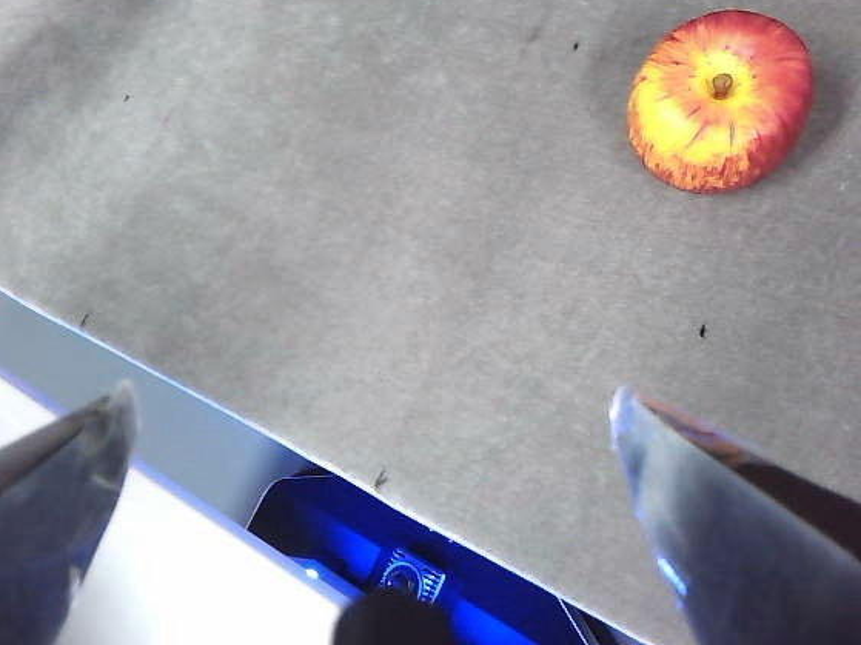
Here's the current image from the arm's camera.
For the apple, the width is 7 centimetres.
